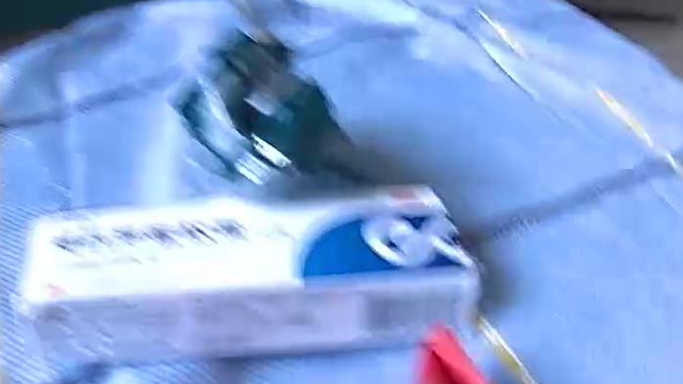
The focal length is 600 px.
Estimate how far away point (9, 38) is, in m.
1.385
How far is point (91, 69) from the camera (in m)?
0.300
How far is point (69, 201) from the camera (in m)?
0.232
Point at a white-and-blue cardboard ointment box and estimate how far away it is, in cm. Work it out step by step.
Location: (354, 270)
Edges: (244, 198), (253, 354)
Apparent span = sqrt((253 - 244)^2 + (354 - 198)^2) = 156 px
Actual span: about 4.9 cm
Distance from the camera = focal length * actual span / apparent span = 600 * 4.9 / 156 = 18.8 cm
